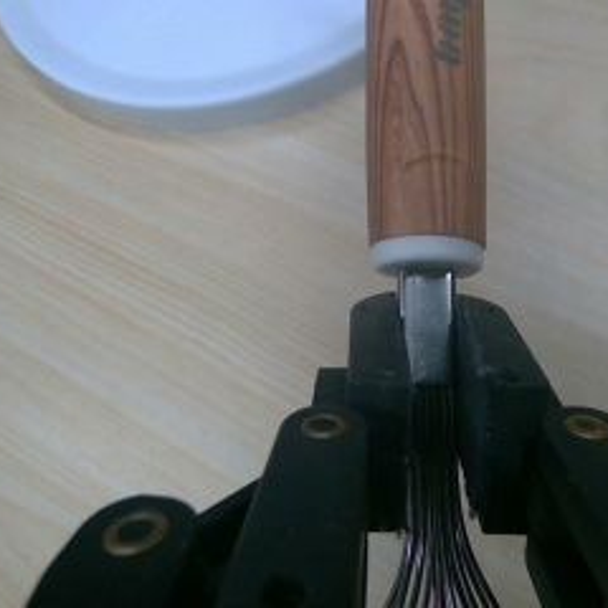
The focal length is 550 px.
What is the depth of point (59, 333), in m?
0.178
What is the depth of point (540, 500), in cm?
7.3
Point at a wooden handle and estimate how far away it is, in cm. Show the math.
Position in the image: (424, 31)
Opposite edges: (368, 122), (482, 122)
Apparent size = 482 − 368 = 114 px
Actual size ≈ 1.9 cm
Depth = focal length × actual size / apparent size = 550 × 1.9 / 114 = 9.2 cm
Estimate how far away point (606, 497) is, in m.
0.058
